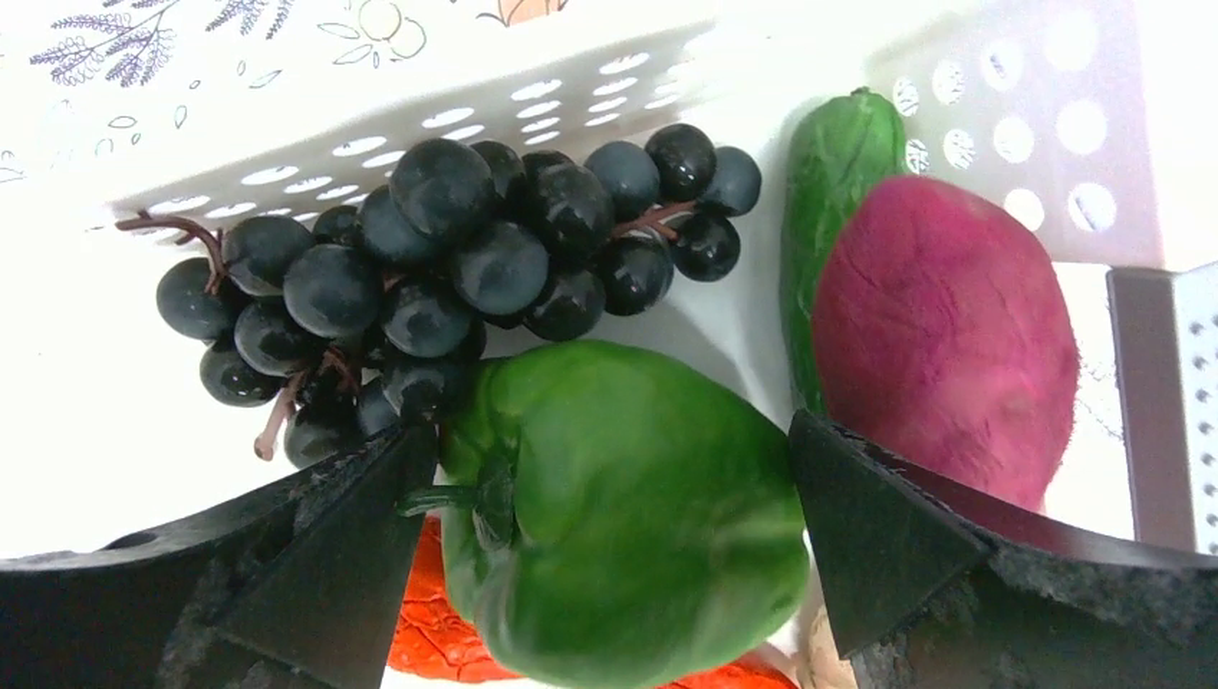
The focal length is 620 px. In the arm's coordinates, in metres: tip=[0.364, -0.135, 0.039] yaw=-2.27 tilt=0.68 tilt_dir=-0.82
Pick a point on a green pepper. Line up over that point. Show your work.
Green pepper: pixel (632, 503)
Where the gripper would land: (611, 427)
Offset right in the picture: about 0.001 m
Offset up in the picture: about -0.004 m
Picture right, in the arm's axes = (cos(yaw), sin(yaw)) = (cos(-2.27), sin(-2.27)) = (-0.644, -0.765)
Picture up, in the arm's axes = (-sin(yaw), cos(yaw)) = (0.765, -0.644)
Move = offset right * picture right + offset up * picture up = 0.001 * (-0.644, -0.765) + (-0.004) * (0.765, -0.644) = (-0.004, 0.002) m
Target = tip + move = (0.364, -0.135) + (-0.004, 0.002) = (0.360, -0.133) m
Distance to move = sqrt((-0.004)^2 + 0.002^2) = 0.004 m
Already lined up (within 0.02 m)? 0.004 < 0.02, so yes
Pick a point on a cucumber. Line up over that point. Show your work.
Cucumber: pixel (833, 172)
Where the gripper would land: (611, 427)
Offset right in the picture: about 0.056 m
Offset up in the picture: about 0.060 m
Picture right, in the arm's axes = (cos(yaw), sin(yaw)) = (cos(-2.27), sin(-2.27)) = (-0.644, -0.765)
Picture up, in the arm's axes = (-sin(yaw), cos(yaw)) = (0.765, -0.644)
Move = offset right * picture right + offset up * picture up = 0.056 * (-0.644, -0.765) + 0.060 * (0.765, -0.644) = (0.010, -0.081) m
Target = tip + move = (0.364, -0.135) + (0.010, -0.081) = (0.374, -0.216) m
Distance to move = sqrt(0.010^2 + (-0.081)^2) = 0.082 m
Already lined up (within 0.02 m)? 0.082 >= 0.02, so no
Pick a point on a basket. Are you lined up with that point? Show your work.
Basket: pixel (431, 115)
Where the gripper would land: (611, 427)
Offset right in the picture: about -0.031 m
Offset up in the picture: about 0.065 m
Picture right, in the arm's axes = (cos(yaw), sin(yaw)) = (cos(-2.27), sin(-2.27)) = (-0.644, -0.765)
Picture up, in the arm's axes = (-sin(yaw), cos(yaw)) = (0.765, -0.644)
Move = offset right * picture right + offset up * picture up = -0.031 * (-0.644, -0.765) + 0.065 * (0.765, -0.644) = (0.070, -0.018) m
Target = tip + move = (0.364, -0.135) + (0.070, -0.018) = (0.434, -0.153) m
Distance to move = sqrt(0.070^2 + (-0.018)^2) = 0.072 m
Lined up (within 0.02 m)? 0.072 >= 0.02, so no
